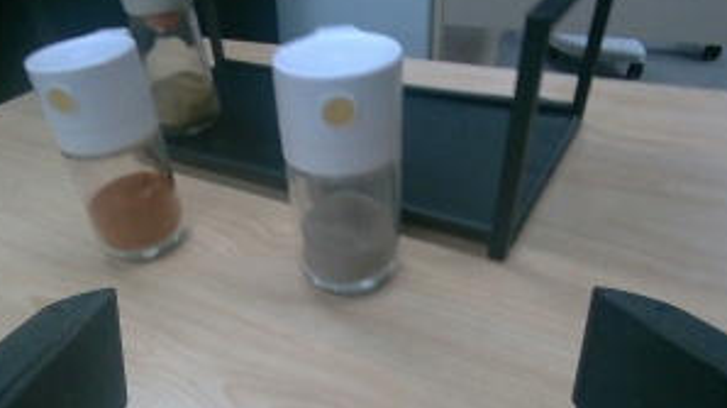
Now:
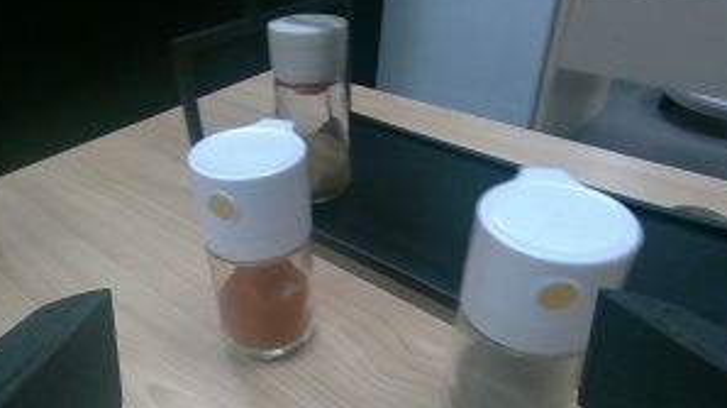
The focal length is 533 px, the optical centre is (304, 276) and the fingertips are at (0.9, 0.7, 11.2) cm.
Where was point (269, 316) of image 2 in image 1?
[132, 212]
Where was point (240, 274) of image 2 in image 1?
[106, 186]
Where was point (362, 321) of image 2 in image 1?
[232, 219]
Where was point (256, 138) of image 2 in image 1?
[92, 44]
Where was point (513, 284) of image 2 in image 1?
[302, 109]
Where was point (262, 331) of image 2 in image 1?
[129, 228]
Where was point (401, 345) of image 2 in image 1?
[266, 232]
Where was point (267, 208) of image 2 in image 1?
[103, 98]
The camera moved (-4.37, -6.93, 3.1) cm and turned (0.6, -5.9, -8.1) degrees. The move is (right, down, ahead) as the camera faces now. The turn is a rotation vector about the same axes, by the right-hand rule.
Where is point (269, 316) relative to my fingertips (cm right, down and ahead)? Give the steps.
Match in image 1: (132, 212)
Lens distortion: small
With the camera's turn undone = (132, 212) rotated by (-0.6, 5.9, 8.1) degrees = (201, 200)
Disparity in y = 200 - 316 = -116 px
Pixels from centre = 200 - 276 = -76 px
Depth = (focal length · move down - pixels from centre · move ahead) / disparity = (533 · (-6.93) - (-76) · 3.1) / (-116) = (-3693.69 - (-235.6)) / (-116) = -3458.09 / (-116) = 29.8 cm
Right of the camera = (x - centre x) · depth / focal length = (269 - 304) · 29.8 / 533 = -2.0 cm
Down from the camera = (y - centre y) · depth / focal length = (316 - 276) · 29.8 / 533 = 2.2 cm
From the fingertips = (right, down, depth) - fingertips = (-2.0, 2.2, 29.8) - (0.9, 0.7, 11.2) = (-2.9, 1.5, 18.6) cm
Between the fingers? no
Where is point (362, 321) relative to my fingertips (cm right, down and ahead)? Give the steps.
Match in image 1: (232, 219)
Lens distortion: small
With the camera's turn undone = (232, 219) rotated by (-0.6, 5.9, 8.1) degrees = (295, 219)
Disparity in y = 219 - 321 = -102 px
Pixels from centre = 219 - 276 = -57 px
Depth = (focal length · move down - pixels from centre · move ahead) / disparity = (533 · (-6.93) - (-57) · 3.1) / (-102) = (-3693.69 - (-176.7)) / (-102) = -3516.99 / (-102) = 34.5 cm
Right of the camera = (x - centre x) · depth / focal length = (362 - 304) · 34.5 / 533 = 3.8 cm
Down from the camera = (y - centre y) · depth / focal length = (321 - 276) · 34.5 / 533 = 2.9 cm
From the fingertips = (right, down, depth) - fingertips = (3.8, 2.9, 34.5) - (0.9, 0.7, 11.2) = (2.9, 2.2, 23.3) cm
Between the fingers? no
